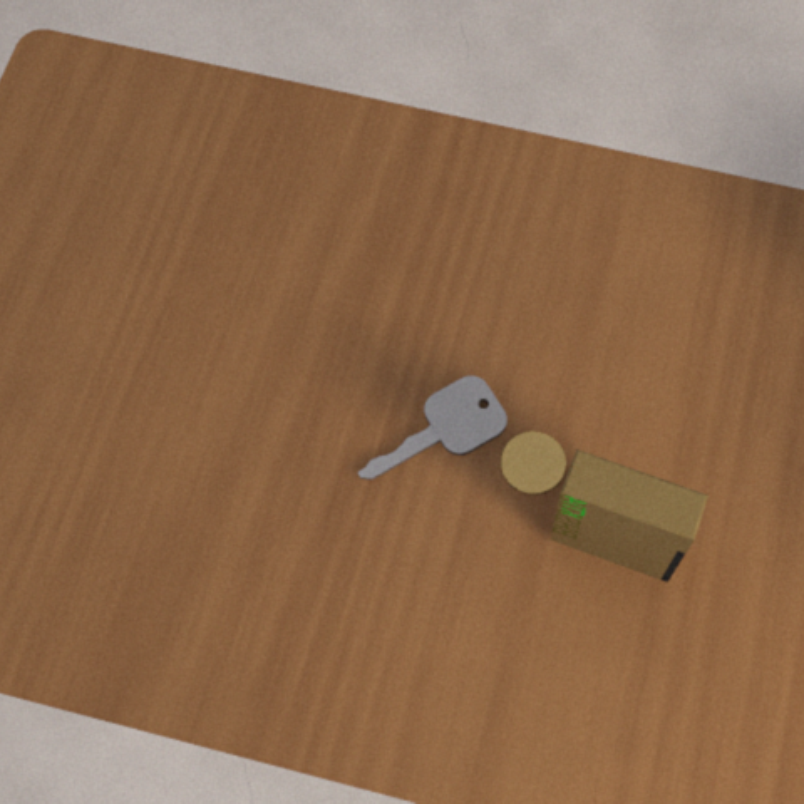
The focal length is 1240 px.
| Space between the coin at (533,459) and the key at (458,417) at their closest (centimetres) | 0.4 cm |
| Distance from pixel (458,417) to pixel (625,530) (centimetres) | 8.3 cm |
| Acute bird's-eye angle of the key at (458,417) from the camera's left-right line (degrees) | 30° |
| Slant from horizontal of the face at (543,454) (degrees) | 0° |
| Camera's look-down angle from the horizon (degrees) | 69° |
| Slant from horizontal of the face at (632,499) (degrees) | 0° |
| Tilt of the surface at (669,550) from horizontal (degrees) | 90° |
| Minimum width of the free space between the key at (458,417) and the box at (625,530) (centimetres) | 3.3 cm |
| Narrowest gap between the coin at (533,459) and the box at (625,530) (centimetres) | 0.6 cm |
